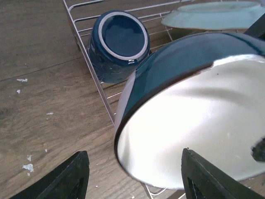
the dark blue mug near (118, 41) z-depth (centimetres): 21.5
the mint-green plate near (211, 16) depth estimate (centimetres): 25.2
the spot at (254, 32) z distance from camera (centimetres): 12.1
the spot at (168, 183) distance to camera (centimetres): 11.8
the spot at (119, 169) depth value (centimetres): 29.4
the spot at (238, 142) z-depth (centimetres): 11.2
the spot at (111, 107) depth value (centimetres): 31.0
the spot at (80, 126) depth (from camera) (centimetres): 28.5
